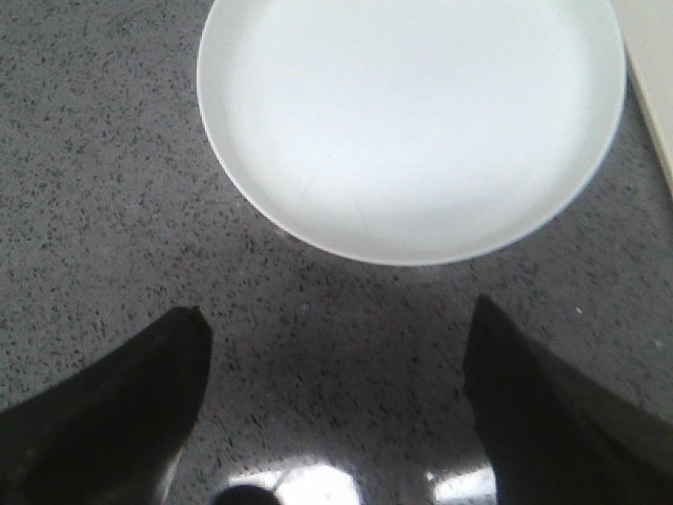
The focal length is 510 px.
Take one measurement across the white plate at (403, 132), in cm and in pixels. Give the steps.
Real size ≈ 17.0 cm
Edges: (207, 132), (613, 132)
Apparent size = 613 - 207 = 406 px
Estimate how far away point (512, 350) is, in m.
0.095
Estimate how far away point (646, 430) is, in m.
0.070
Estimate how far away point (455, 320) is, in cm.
21.4
